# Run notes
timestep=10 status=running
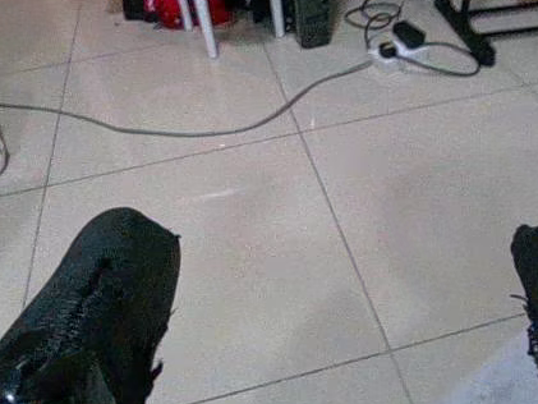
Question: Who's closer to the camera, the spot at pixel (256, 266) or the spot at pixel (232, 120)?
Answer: The nearer one is the spot at pixel (256, 266).

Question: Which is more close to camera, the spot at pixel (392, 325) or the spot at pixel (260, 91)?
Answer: The spot at pixel (392, 325) is the nearer one.

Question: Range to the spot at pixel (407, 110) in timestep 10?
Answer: About 1125 mm.

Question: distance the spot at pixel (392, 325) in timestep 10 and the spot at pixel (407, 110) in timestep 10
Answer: I'd say 530 mm.

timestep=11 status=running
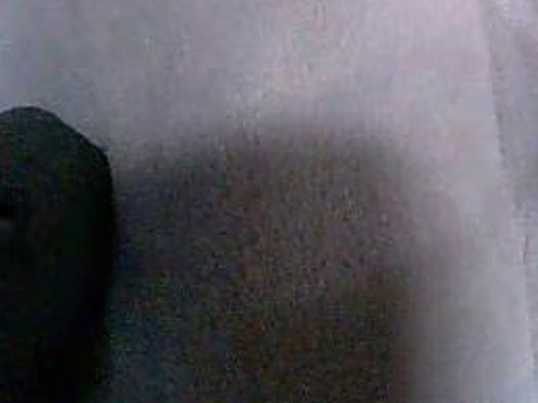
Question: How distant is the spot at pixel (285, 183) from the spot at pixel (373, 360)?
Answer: Around 20 mm.

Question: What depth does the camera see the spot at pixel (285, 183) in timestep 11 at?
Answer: I'd estimate 91 mm.

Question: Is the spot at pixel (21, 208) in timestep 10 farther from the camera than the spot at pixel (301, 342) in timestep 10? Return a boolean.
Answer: true

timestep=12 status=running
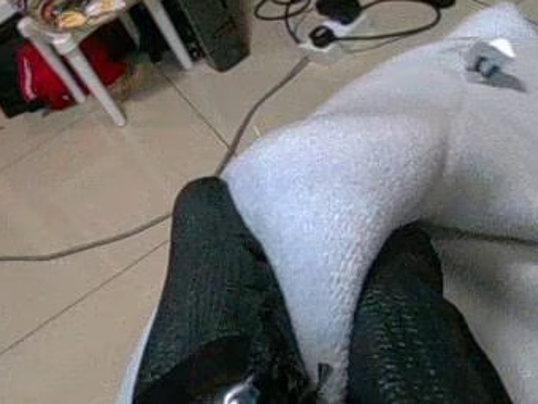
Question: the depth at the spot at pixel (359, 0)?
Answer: Looks like 1309 mm.

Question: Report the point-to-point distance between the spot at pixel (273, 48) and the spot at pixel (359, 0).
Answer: Straight line: 200 mm.

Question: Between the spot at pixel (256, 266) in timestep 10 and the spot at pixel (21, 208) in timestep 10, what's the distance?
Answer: Estimated: 524 mm.

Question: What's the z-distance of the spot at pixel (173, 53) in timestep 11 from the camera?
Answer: Maybe 97 mm.

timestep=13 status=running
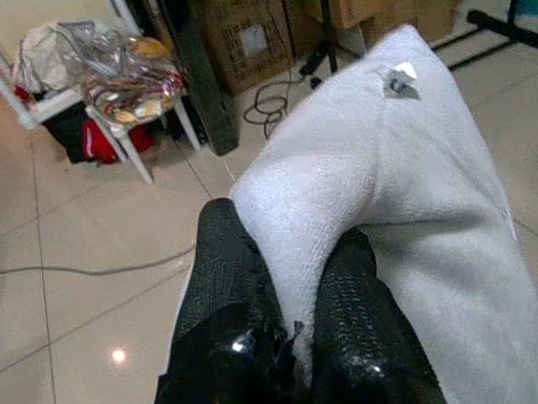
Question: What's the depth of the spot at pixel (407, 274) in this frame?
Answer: 103 mm, roughly.

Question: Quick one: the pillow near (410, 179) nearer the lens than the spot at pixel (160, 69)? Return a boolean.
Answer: true

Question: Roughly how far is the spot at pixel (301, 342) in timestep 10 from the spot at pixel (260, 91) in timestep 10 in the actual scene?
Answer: Approximately 669 mm.

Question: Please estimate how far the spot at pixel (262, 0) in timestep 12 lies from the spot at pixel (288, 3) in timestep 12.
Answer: approx 82 mm

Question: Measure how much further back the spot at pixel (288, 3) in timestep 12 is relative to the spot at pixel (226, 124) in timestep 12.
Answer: Around 197 mm, I think.

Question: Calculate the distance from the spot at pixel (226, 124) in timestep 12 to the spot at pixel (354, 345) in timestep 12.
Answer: Around 1160 mm.

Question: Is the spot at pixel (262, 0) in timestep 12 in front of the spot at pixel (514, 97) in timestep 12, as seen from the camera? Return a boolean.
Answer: false

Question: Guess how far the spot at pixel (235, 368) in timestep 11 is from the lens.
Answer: 92 mm.

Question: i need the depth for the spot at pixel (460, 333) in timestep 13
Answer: It's 102 mm away.

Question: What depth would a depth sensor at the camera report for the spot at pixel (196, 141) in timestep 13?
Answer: It's about 1374 mm away.

